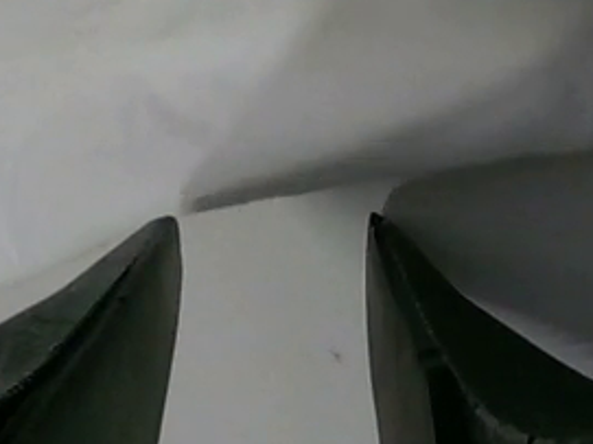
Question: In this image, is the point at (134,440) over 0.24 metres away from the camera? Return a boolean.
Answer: false

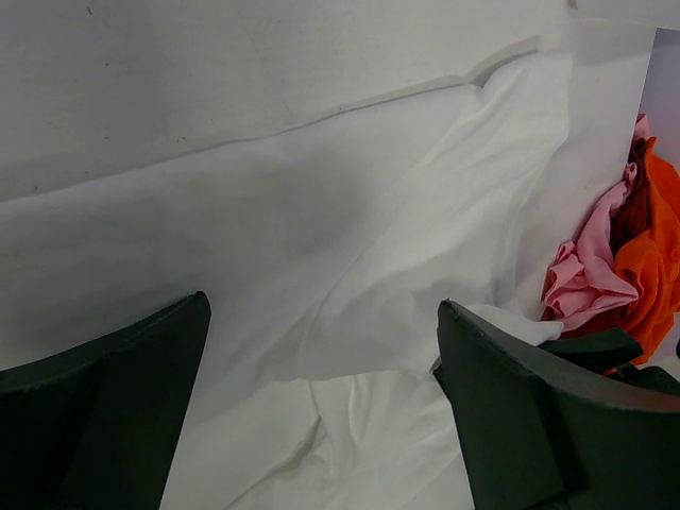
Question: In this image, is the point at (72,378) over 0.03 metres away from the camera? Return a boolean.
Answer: true

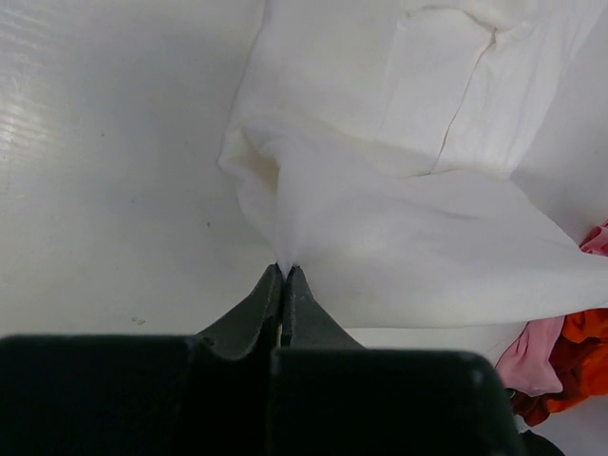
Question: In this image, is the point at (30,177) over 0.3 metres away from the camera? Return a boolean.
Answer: false

